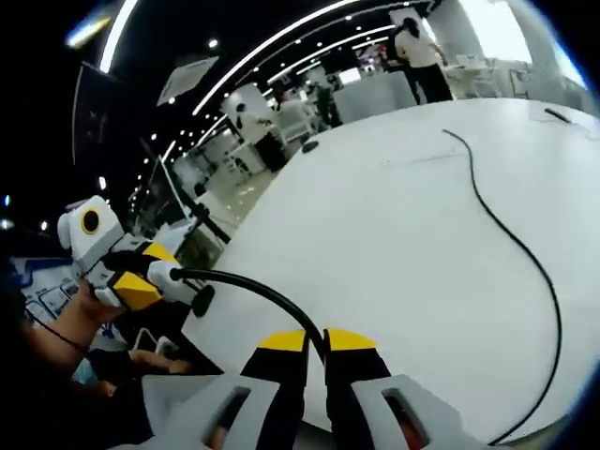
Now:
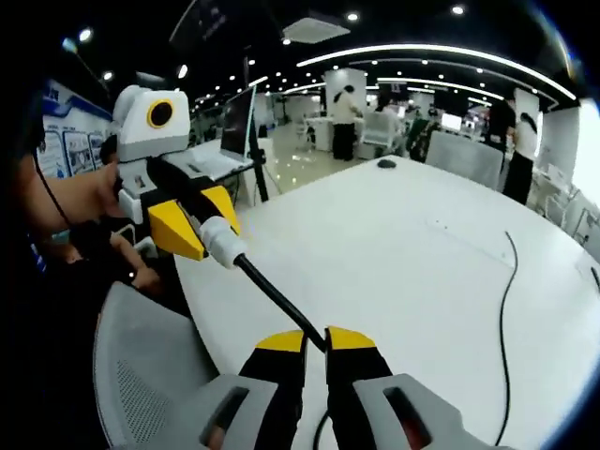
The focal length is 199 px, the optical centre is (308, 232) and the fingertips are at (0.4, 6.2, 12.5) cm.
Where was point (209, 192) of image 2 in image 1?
[148, 250]
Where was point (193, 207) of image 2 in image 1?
[140, 266]
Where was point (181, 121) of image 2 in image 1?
[107, 215]
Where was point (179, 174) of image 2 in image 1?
[126, 253]
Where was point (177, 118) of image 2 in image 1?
[103, 215]
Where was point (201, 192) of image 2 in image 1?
[142, 254]
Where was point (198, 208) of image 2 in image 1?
[143, 265]
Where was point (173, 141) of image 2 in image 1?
[111, 233]
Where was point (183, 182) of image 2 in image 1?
[129, 256]
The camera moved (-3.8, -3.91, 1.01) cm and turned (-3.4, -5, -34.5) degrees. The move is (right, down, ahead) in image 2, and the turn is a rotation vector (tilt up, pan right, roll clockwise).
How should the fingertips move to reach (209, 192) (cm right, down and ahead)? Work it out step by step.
Same point in image 1: (148, 250)
Lens distortion: too large to triangulate
Estimated depth ~ 13.4 cm
Right of the camera ~ -7.4 cm
Down from the camera ~ -3.0 cm
From the fingertips = (right, down, depth) - fingertips = (-7.4, -3.0, 13.4) - (0.4, 6.2, 12.5) = (-7.8, -9.2, 0.9) cm
Between the fingers? no
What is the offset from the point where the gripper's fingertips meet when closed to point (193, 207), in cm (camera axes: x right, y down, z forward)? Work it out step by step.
Same point in image 1: (140, 266)
Lens distortion: too large to triangulate
Estimated depth ~ 13.3 cm
Right of the camera ~ -8.8 cm
Down from the camera ~ -1.9 cm
From the fingertips = (right, down, depth) - fingertips = (-8.8, -1.9, 13.3) - (0.4, 6.2, 12.5) = (-9.2, -8.1, 0.8) cm
Between the fingers? no
